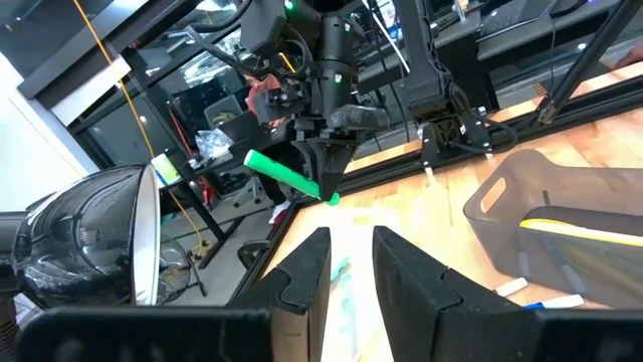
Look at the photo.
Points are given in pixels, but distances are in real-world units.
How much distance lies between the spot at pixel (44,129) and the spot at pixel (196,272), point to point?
The distance is about 2910 millimetres.
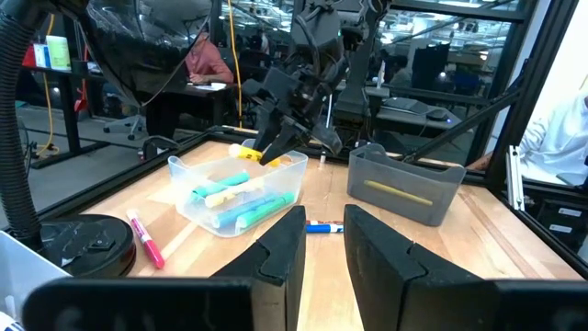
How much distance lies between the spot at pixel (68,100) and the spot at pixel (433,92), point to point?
The distance is about 3564 millimetres.
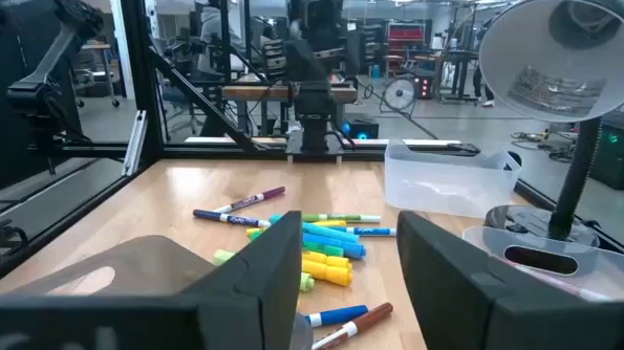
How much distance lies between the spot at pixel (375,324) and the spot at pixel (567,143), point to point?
The distance is about 4132 millimetres.
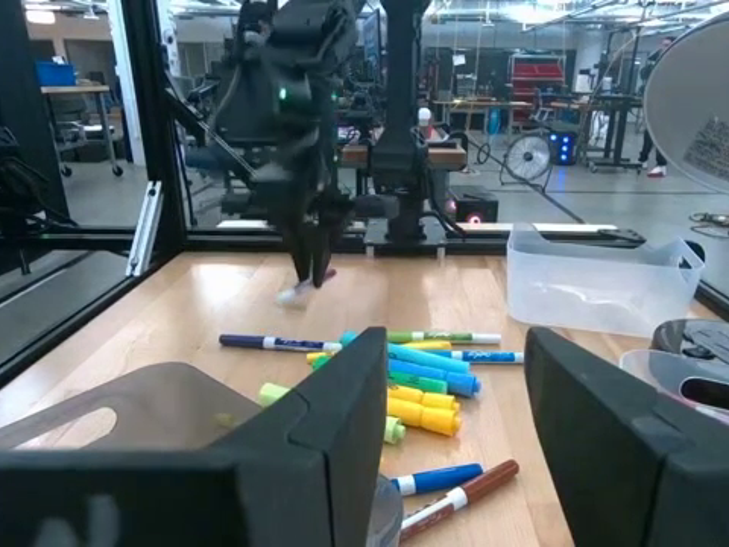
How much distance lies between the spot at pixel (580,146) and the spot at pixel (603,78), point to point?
The distance is about 588 millimetres.
